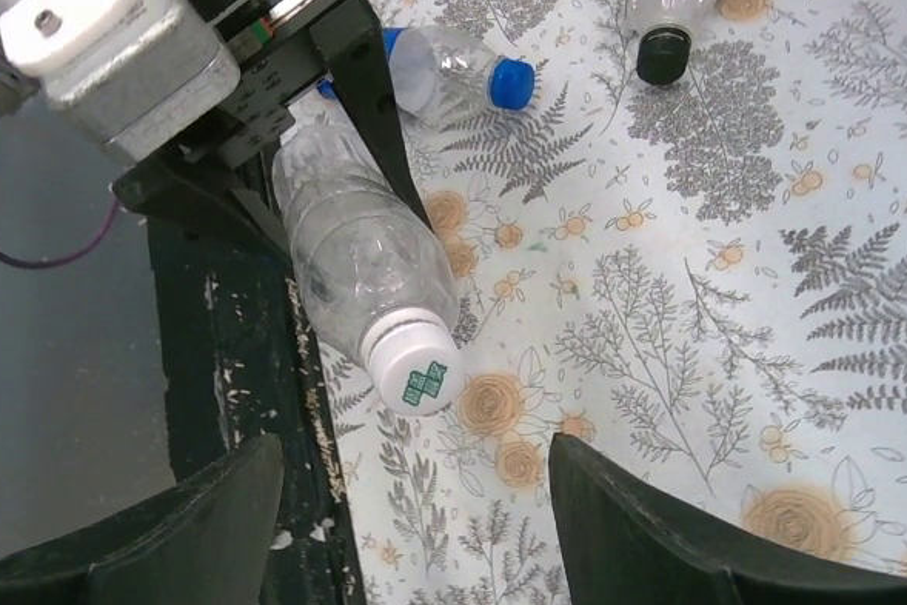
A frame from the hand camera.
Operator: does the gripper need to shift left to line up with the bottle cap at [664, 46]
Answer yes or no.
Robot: No.
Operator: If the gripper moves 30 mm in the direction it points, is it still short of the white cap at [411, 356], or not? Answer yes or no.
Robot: Yes.
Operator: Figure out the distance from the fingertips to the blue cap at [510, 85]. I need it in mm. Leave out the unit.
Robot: 323
